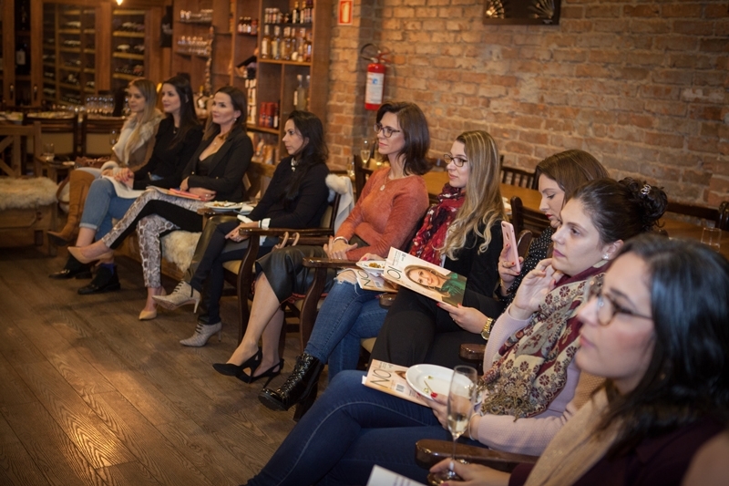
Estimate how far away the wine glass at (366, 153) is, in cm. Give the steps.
Edges: (367, 139), (363, 167)
Real size ≈ 18.5 cm
Size in the image = √((367 - 363)² + (167 - 139)²) = 28 px
Focal length ≈ 750 px
Distance from the camera = focal length × real size / size in the image = 750 × 18.5 / 28 = 495.5 cm
